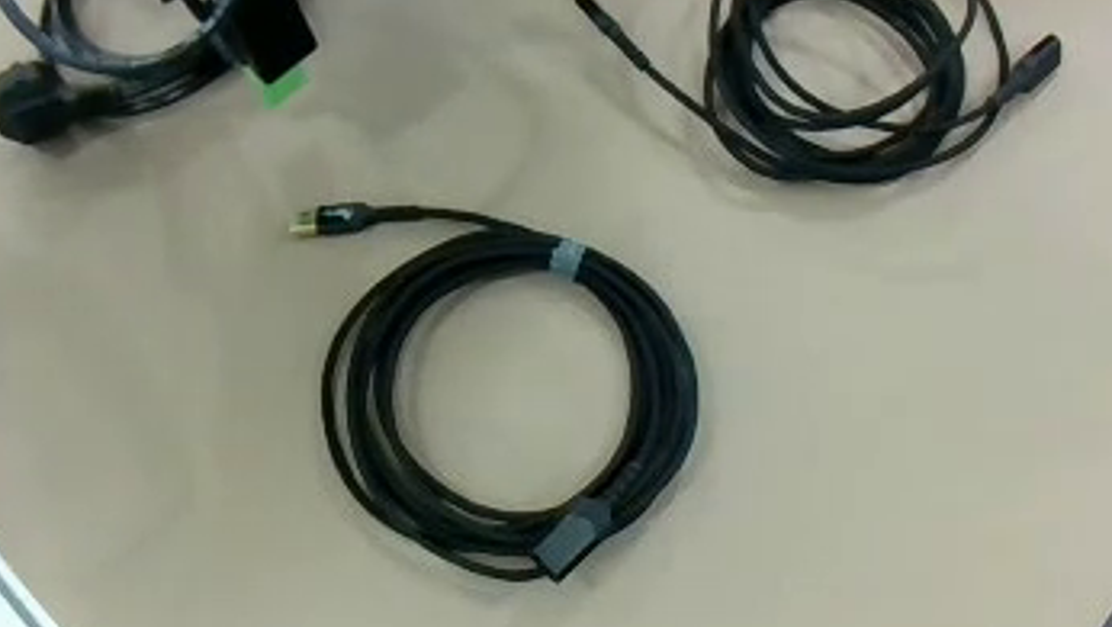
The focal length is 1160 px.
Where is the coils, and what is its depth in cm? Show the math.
Location: (512, 384)
Opposite edges: (322, 393), (695, 393)
Size in the image = 695 - 322 = 373 px
Real size ≈ 15.4 cm
Depth = focal length * real size / size in the image = 1160 * 15.4 / 373 = 47.9 cm
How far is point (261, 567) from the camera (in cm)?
45.6
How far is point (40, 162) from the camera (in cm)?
52.0
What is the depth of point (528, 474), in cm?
46.6
